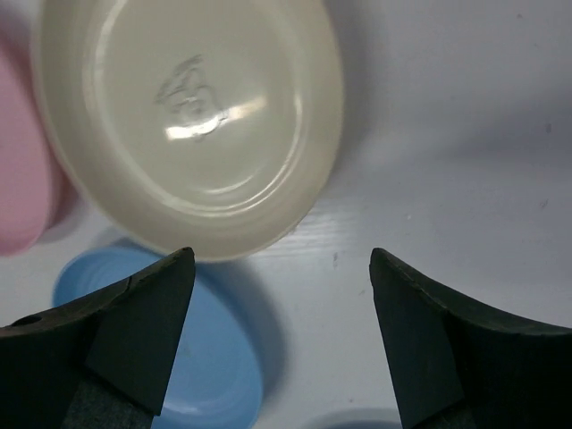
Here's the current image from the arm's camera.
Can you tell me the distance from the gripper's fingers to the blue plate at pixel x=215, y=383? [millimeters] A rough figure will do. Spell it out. two hundred ten millimetres
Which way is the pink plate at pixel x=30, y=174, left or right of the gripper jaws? left
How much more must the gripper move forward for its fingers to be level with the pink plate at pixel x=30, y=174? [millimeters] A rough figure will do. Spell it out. one hundred twenty-one millimetres
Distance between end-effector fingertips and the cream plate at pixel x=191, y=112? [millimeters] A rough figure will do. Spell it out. one hundred twenty-five millimetres
